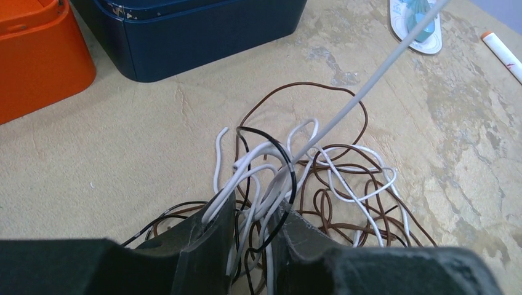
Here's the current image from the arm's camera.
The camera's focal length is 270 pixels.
[request] If you guide a person sharing the camera's view toward the navy bin at (162, 37) by clock directions, with 12 straight ahead, is it closer to 9 o'clock or 3 o'clock? Answer in JSON.
[reply] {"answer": "9 o'clock"}
[request] Would someone who claims the orange bin at (48, 70) lies left of the image centre be mistaken? Answer in JSON.
[reply] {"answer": "no"}
